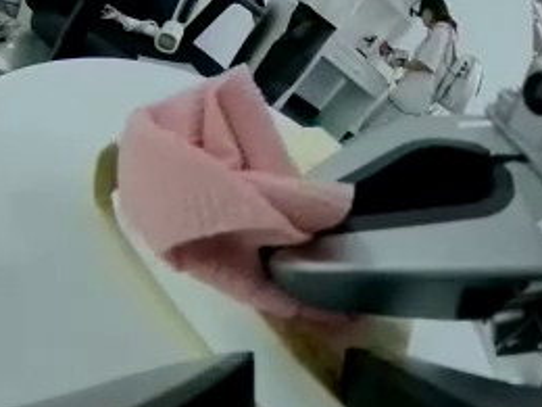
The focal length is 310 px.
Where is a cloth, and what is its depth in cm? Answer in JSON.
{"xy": [211, 188], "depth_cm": 9.6}
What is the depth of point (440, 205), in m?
0.139
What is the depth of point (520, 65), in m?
3.065
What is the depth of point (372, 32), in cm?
252.1
